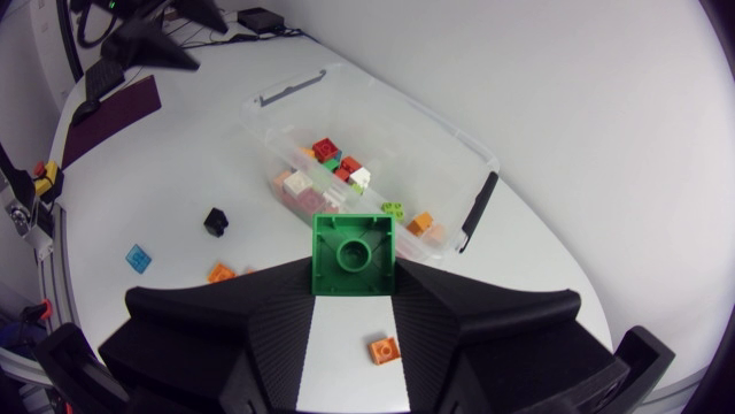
- the black brick at [215, 220] to the green brick at [354, 253] straight line: 0.309 m
- the blue brick at [138, 258] distance from lens: 0.281 m
- the black brick at [215, 220] depth (from camera): 0.335 m
- the spot at pixel [396, 188] distance to camera: 0.422 m
- the green brick at [354, 253] depth (from camera): 0.102 m
- sensor-to-spot at pixel [191, 176] distance: 0.403 m
